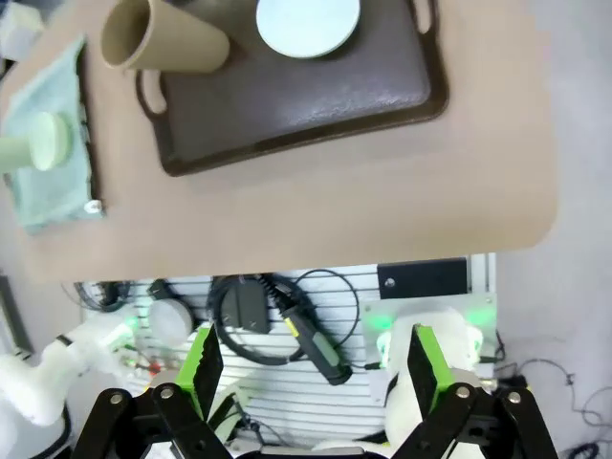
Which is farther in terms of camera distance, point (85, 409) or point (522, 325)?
point (85, 409)

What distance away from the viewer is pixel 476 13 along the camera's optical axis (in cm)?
30.8

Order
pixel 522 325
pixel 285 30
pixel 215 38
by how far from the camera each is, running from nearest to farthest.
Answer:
1. pixel 285 30
2. pixel 215 38
3. pixel 522 325

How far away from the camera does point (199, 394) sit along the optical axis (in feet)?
0.342

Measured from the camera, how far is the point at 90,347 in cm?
72.2

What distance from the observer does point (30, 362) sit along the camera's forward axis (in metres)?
3.010

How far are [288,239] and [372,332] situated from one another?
0.267 m

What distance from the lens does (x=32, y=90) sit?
540 mm

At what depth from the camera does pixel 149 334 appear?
2.689 ft

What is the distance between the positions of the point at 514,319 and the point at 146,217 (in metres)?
1.375

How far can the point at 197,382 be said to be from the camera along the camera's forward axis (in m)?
0.106

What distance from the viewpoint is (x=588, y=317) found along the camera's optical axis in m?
1.113

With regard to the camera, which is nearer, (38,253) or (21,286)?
(38,253)

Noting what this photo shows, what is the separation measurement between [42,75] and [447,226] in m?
0.834

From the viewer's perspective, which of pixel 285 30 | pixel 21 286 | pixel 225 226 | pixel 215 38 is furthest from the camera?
pixel 21 286

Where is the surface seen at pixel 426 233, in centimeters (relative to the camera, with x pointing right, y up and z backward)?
(14.2, 0.4, -40.0)

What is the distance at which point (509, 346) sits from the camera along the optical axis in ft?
4.168

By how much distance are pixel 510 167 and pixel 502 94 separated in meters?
0.085

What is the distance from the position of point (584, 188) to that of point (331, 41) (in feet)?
4.013

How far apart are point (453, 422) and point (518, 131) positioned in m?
0.363

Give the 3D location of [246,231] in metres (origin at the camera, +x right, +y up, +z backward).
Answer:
(-0.085, 0.007, -0.477)

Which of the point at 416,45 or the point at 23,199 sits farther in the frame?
the point at 23,199

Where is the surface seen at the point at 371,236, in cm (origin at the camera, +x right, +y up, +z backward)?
(7.9, 0.1, -42.3)
